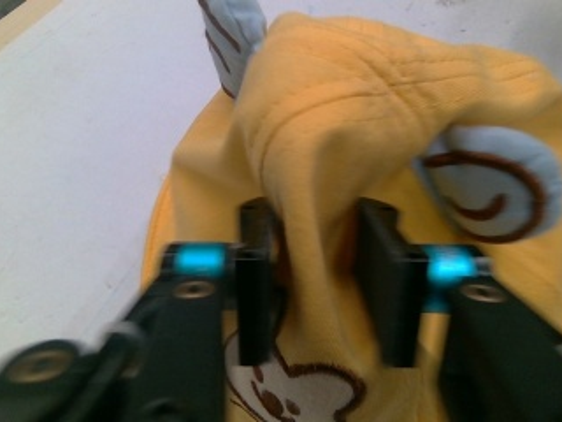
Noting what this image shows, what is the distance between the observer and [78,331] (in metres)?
0.171

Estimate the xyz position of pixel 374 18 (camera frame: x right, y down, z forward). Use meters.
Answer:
(0.069, -0.142, 0.279)

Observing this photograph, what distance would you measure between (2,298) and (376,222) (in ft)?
0.613

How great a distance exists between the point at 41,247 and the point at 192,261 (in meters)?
0.157

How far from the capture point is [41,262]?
18.9cm

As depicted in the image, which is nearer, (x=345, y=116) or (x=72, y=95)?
(x=345, y=116)

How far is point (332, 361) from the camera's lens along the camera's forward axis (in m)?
0.071

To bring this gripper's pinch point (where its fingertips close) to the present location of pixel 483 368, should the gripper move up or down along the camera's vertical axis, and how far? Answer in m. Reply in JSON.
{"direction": "down", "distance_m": 0.016}

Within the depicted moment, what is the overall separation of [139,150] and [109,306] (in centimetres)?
9.4

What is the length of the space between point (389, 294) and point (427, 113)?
38mm

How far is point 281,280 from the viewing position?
7.7cm

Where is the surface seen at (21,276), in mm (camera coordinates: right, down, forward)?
(-129, 33, 186)

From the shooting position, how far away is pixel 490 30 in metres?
0.266

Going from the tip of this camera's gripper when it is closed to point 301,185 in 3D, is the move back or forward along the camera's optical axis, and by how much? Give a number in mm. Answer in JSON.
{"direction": "back", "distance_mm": 39}

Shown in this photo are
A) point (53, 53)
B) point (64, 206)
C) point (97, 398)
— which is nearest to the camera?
point (97, 398)

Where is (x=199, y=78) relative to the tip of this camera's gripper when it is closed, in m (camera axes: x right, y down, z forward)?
(-0.064, -0.095, 0.141)

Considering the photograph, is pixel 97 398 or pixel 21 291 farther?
pixel 21 291

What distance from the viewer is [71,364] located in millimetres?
54

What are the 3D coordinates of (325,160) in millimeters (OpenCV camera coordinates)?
(9, -10, 76)

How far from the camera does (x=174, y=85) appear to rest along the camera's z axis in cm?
25.1

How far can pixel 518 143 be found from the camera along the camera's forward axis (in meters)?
0.084

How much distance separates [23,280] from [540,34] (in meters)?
0.351

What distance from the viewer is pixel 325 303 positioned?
7.3 centimetres

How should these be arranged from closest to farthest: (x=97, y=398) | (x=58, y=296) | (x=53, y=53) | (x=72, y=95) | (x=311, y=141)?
(x=97, y=398) < (x=311, y=141) < (x=58, y=296) < (x=72, y=95) < (x=53, y=53)

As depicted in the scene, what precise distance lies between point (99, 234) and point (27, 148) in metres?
0.086

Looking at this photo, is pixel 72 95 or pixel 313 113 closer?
pixel 313 113

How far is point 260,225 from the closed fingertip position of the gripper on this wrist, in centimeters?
3.5
